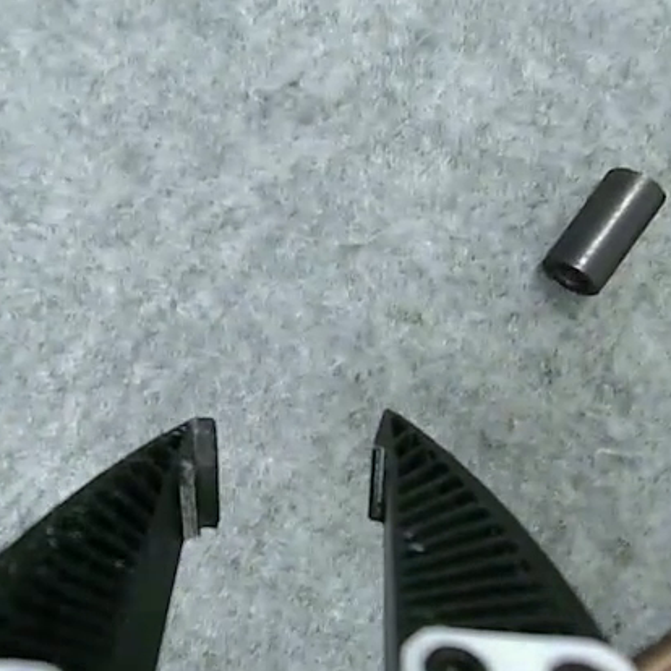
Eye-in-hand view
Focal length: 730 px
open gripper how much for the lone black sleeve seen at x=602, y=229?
I'd say 1.6 centimetres.
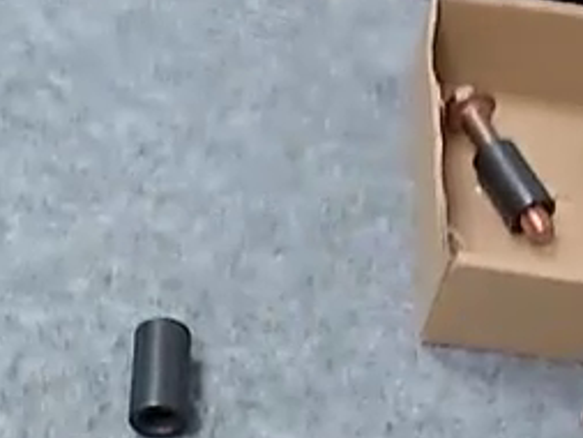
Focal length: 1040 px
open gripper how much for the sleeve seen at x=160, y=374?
I'd say 1.9 centimetres.
